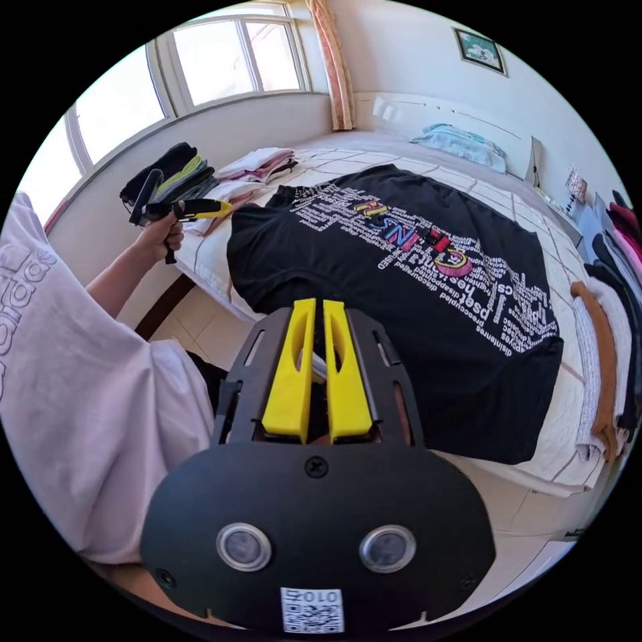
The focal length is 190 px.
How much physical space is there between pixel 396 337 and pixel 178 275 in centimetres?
164.2

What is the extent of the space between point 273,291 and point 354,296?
5.76 inches

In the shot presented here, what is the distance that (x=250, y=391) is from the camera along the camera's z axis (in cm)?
6.9

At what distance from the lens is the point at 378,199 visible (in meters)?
0.399

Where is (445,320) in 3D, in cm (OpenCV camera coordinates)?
(17.2, -1.0, 23.1)

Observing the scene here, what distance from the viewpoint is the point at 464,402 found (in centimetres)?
18.9

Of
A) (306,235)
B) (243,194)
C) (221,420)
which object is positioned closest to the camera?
(221,420)

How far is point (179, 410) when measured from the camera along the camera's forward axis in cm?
18.6

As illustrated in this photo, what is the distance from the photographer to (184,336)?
1.113 m

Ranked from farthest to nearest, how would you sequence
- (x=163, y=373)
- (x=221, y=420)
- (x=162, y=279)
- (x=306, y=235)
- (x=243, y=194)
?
1. (x=162, y=279)
2. (x=243, y=194)
3. (x=306, y=235)
4. (x=163, y=373)
5. (x=221, y=420)

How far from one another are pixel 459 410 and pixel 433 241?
0.297 metres

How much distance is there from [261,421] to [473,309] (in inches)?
11.94

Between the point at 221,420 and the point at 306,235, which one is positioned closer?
the point at 221,420

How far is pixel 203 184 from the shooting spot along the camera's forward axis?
0.636m

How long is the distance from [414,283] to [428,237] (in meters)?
0.132

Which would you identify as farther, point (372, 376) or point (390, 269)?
point (390, 269)

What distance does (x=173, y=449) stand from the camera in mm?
145

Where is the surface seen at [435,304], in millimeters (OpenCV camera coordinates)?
(164, -34, 243)

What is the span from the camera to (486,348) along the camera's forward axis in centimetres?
19.9

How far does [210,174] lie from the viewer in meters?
0.630

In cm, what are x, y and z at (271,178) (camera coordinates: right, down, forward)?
(-20.0, -58.4, 58.6)

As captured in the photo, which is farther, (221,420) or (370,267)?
(370,267)

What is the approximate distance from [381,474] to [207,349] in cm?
122.9
